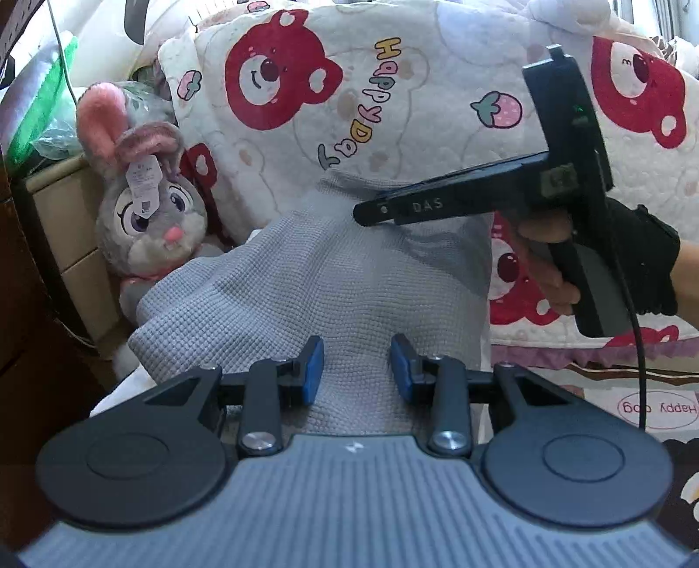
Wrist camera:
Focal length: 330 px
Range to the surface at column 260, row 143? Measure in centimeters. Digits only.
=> 52.1
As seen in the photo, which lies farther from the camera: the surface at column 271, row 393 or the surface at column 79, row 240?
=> surface at column 79, row 240
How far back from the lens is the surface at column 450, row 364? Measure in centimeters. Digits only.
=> 9.9
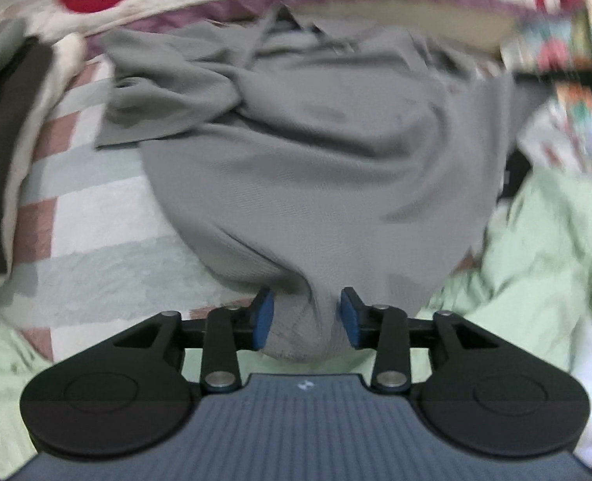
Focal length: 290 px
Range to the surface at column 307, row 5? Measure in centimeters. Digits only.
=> 39.1
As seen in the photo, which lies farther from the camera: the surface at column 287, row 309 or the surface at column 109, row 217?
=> surface at column 109, row 217
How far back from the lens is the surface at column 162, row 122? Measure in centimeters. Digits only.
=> 24.9
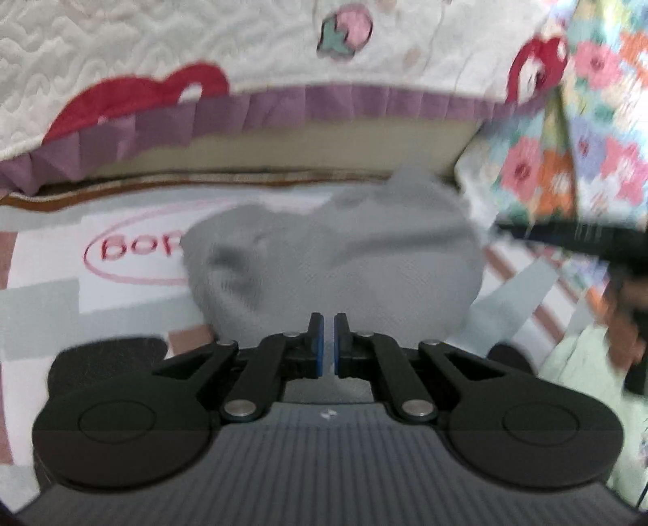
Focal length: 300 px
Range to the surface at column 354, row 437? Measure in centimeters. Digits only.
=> 5.1
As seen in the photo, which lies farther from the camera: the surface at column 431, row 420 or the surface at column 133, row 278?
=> surface at column 133, row 278
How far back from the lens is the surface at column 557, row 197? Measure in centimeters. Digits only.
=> 58.5
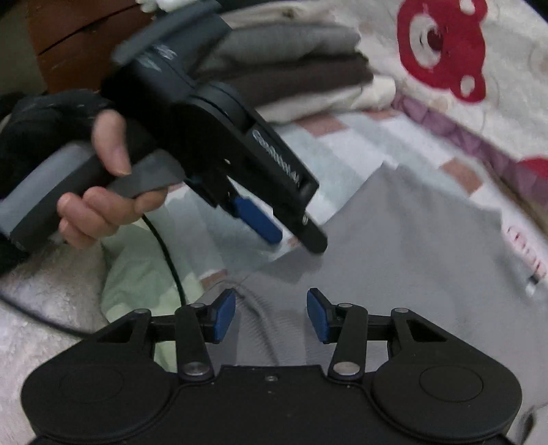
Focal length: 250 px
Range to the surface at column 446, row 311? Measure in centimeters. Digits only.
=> 19.8
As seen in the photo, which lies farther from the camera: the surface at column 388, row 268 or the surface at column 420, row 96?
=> surface at column 420, row 96
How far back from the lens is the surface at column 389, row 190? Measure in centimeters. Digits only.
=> 29.9
